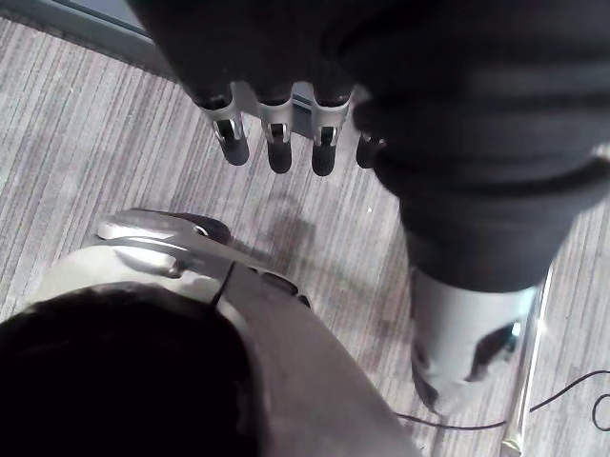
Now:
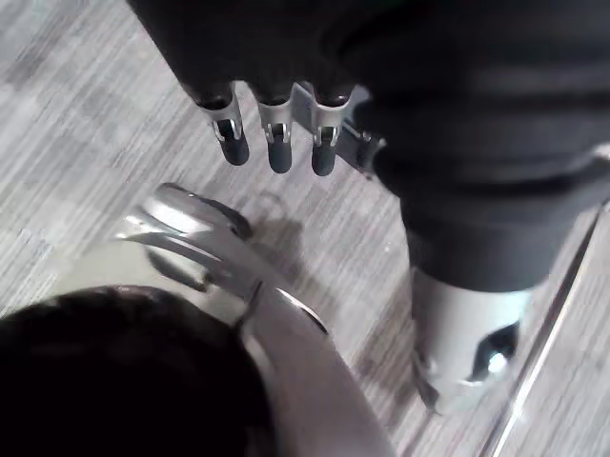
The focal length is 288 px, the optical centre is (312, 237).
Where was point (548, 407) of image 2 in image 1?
[574, 318]
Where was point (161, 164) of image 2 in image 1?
[121, 192]
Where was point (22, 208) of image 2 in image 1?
[0, 275]
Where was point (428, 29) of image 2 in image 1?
on the gripper
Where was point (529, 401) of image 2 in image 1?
[553, 316]
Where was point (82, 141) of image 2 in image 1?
[35, 193]
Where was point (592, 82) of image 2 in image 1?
on the gripper
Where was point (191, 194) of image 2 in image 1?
[159, 214]
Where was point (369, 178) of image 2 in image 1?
hidden
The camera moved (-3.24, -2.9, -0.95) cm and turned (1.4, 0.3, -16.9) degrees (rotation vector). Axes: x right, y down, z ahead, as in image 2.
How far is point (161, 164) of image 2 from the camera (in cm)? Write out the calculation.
Match in image 1: (121, 192)
Lens distortion: small
Corrected for the turn = (121, 192) rotated by (-1.4, -0.3, 16.9) degrees = (140, 145)
Disparity in x = 140 - 161 = -21 px
Pixels from centre = 140 - 312 = -172 px
Depth = (focal length · move right - pixels from centre · move ahead) / disparity = (288 · (-3.24) - (-172) · (-0.95)) / (-21) = (-933.12 - 163.4) / (-21) = -1096.52 / (-21) = 52.2 cm
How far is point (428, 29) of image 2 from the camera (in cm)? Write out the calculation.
Match in image 1: it moves with the camera, so can't triangulate
Estimated depth ≈ 5.0 cm
